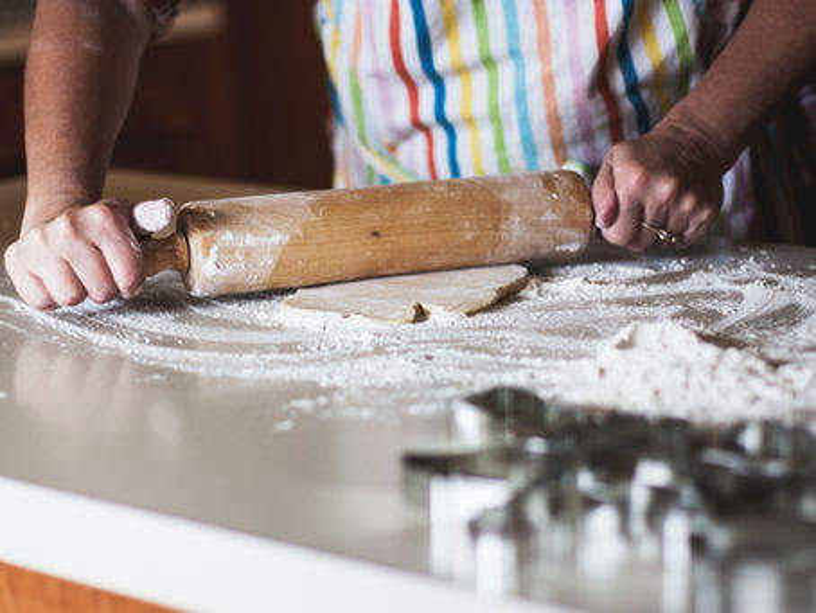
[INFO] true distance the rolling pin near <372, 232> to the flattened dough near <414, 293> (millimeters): 52
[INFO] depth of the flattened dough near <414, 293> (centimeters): 105
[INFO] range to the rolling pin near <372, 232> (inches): 42
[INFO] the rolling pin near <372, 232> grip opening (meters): 0.06
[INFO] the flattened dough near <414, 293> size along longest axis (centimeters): 16
